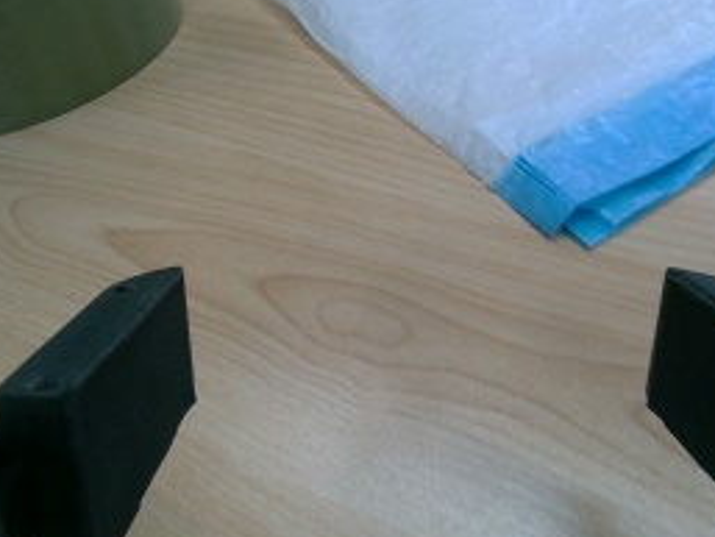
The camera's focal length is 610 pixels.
What's the camera's distance to the bag @ <557, 45>, in inches? A rough figure will do. Tell me briefly. Roughly 9 inches.
distance point <432, 254> and the bag @ <557, 45>
(in inches) A rough figure will do. Tell me briefly. Somewhere around 5 inches.
how far away is point <246, 157> from the camera in this shot
(in inches) A rough figure will do. Answer in a sentence. It's about 8 inches away.
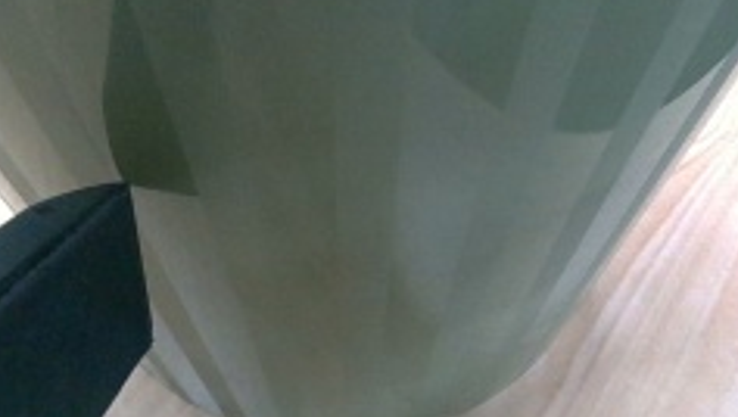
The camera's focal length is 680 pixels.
What's the camera's distance to point <372, 371>, in inches? A rough figure will do. Tell me briefly. Roughly 6 inches.
distance point <337, 1> and point <372, 371>
(in inches) A rough figure will do. Tell me briefly. Somewhere around 4 inches.
how far away is the bucket wall @ <387, 88> from the camera in this shot
(in inches) A rough figure will do. Answer in a sentence. It's about 3 inches away.
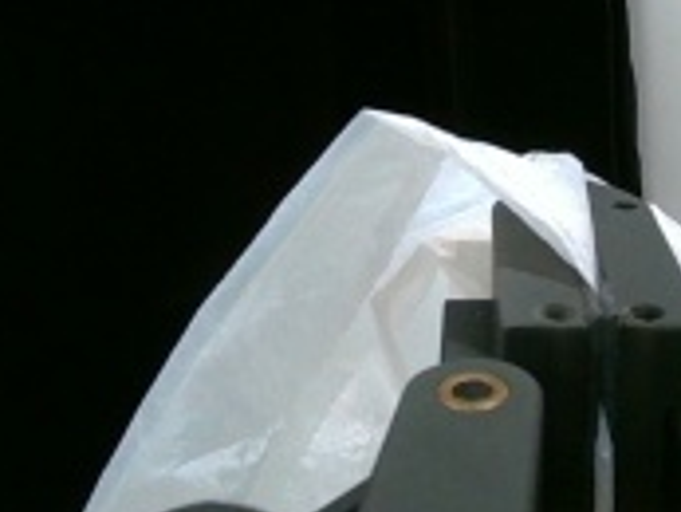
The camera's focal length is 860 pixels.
What's the camera's distance to point <49, 277>, in inches? A rough figure will do. Tell me briefly. Roughly 51 inches.
distance point <659, 76> and point <643, 9>
(in inches) A rough figure will do. Tell me briefly. Somewhere around 6 inches.
how far away is point <72, 376> from the camera in this shot
(in inches) A rough figure will do. Answer in a sentence. It's about 54 inches away.
